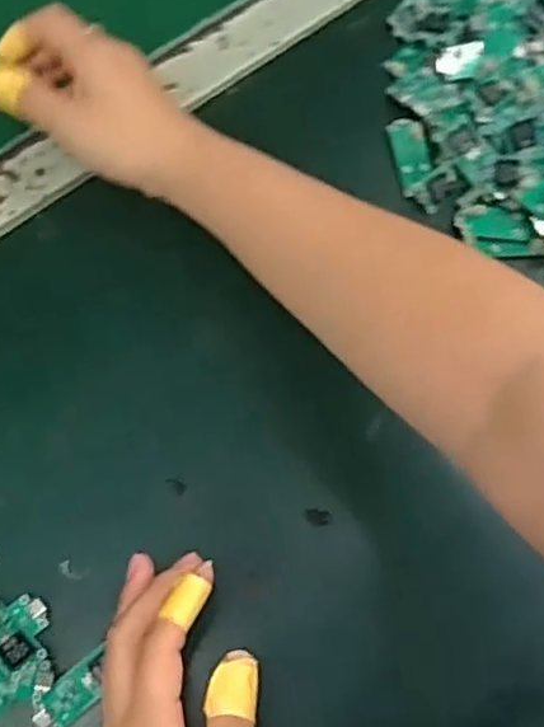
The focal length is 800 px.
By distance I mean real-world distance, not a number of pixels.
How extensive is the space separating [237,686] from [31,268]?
0.849ft

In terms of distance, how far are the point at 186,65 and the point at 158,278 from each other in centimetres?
15.2

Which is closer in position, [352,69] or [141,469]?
[141,469]

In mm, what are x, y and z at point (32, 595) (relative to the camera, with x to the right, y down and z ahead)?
(-115, 111, 363)

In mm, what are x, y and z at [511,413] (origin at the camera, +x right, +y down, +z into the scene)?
(91, 20, 310)

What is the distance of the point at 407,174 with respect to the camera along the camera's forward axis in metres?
0.49

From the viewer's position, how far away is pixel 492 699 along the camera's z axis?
0.36m

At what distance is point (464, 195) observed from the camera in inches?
18.84

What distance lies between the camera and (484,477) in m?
0.32

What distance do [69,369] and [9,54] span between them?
178 millimetres

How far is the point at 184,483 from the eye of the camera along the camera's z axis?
1.317 feet

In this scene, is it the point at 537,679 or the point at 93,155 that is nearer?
the point at 537,679

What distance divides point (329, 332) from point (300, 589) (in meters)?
0.13

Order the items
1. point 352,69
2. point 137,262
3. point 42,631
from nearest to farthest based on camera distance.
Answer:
1. point 42,631
2. point 137,262
3. point 352,69

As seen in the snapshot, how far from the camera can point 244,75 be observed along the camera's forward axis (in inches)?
20.42

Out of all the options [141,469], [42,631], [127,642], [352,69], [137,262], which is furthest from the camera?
[352,69]

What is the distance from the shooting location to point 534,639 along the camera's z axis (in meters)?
0.36

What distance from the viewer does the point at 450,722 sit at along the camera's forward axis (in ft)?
1.18

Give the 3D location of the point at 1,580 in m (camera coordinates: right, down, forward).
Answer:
(-0.131, 0.105, 0.368)

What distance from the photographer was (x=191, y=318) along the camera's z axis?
0.43m

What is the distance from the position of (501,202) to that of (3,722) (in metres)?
0.38

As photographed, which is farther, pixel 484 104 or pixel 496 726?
pixel 484 104
